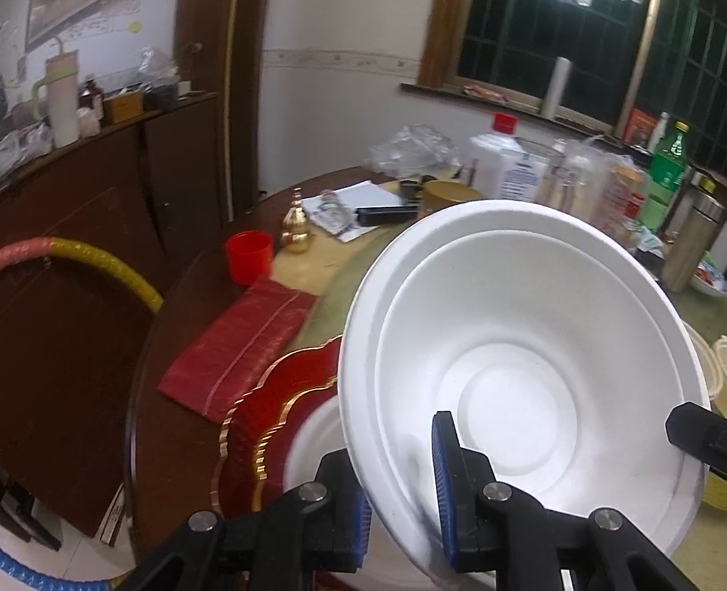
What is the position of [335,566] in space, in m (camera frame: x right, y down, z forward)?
(-0.008, 0.059, 0.064)

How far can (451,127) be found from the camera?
1.485m

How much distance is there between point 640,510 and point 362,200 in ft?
1.860

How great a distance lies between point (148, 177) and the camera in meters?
0.991

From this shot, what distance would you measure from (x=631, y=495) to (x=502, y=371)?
8.2 cm

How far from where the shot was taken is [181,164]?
3.701 feet

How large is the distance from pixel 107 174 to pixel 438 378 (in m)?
1.079

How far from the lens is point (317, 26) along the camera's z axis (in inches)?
53.31

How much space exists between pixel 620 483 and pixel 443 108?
1630mm

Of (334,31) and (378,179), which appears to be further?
(334,31)

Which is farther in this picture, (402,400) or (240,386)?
(240,386)

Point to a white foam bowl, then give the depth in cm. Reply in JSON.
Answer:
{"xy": [516, 376], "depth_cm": 14.9}

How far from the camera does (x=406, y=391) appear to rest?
12.6 centimetres

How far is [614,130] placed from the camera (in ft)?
4.204

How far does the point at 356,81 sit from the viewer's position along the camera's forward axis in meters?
1.474

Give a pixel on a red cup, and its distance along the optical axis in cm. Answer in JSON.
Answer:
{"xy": [248, 254], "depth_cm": 39.4}

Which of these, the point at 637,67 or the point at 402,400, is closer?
the point at 402,400

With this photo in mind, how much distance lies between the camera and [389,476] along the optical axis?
0.078 metres

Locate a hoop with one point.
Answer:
(4, 293)

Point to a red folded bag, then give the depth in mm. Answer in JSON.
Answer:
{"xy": [236, 347], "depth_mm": 315}

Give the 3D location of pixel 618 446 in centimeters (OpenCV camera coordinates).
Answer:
(11.1, 6.5, 12.2)
